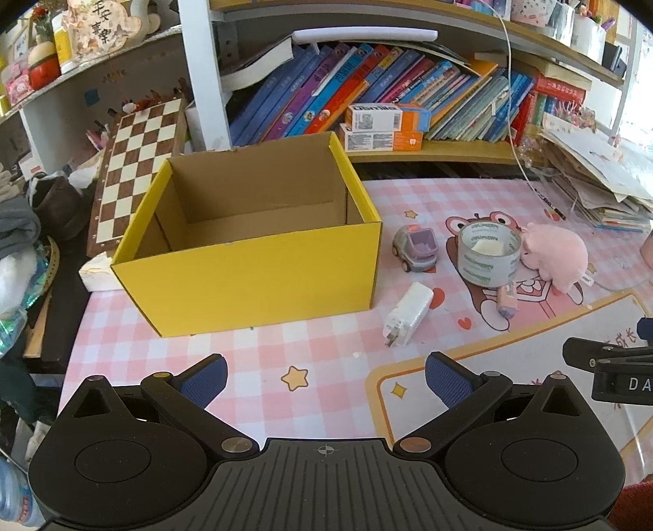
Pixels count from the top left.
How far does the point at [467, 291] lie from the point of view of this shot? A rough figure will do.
14 inches
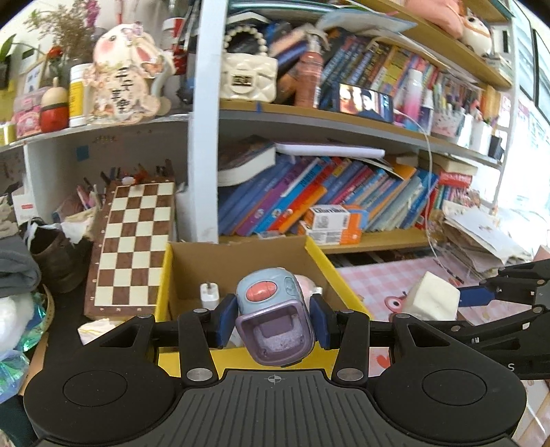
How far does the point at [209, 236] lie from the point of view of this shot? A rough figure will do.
18 inches
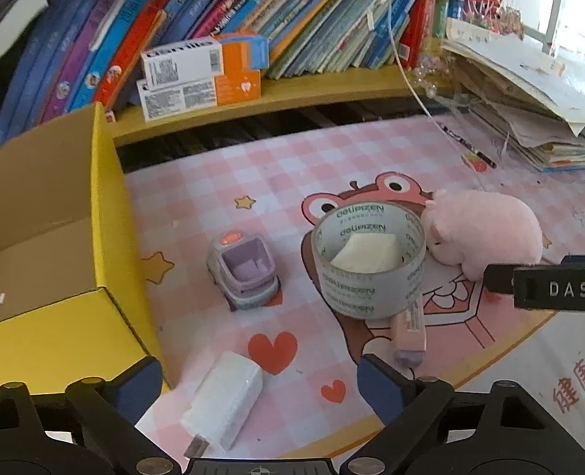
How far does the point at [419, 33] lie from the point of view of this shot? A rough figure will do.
20 inches
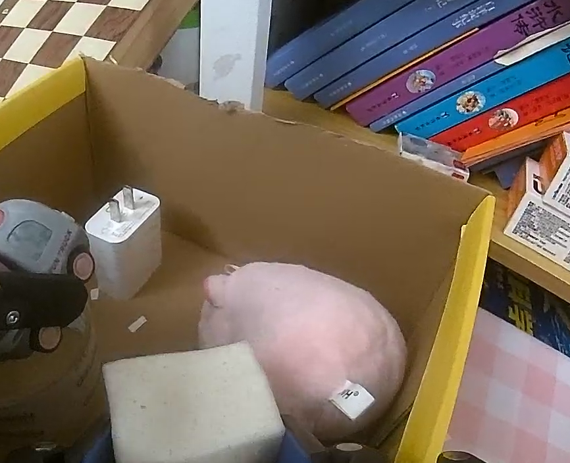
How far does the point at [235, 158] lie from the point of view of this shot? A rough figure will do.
10 inches
